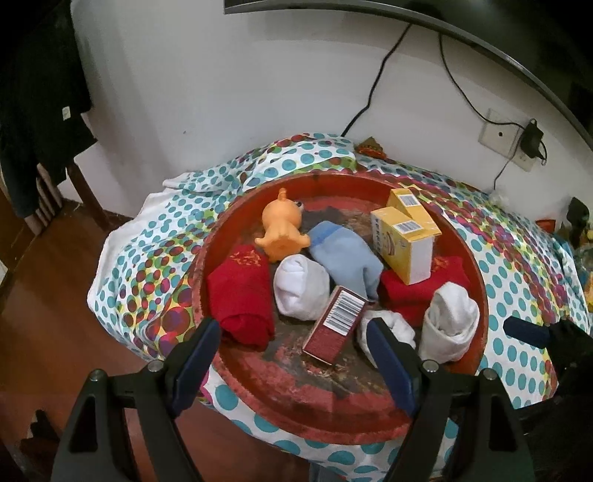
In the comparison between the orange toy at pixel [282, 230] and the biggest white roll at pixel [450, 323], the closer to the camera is the biggest white roll.
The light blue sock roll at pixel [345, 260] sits 8.3 inches from the camera.
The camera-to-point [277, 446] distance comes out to 6.0 inches.
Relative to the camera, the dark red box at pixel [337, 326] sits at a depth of 6.8 inches.
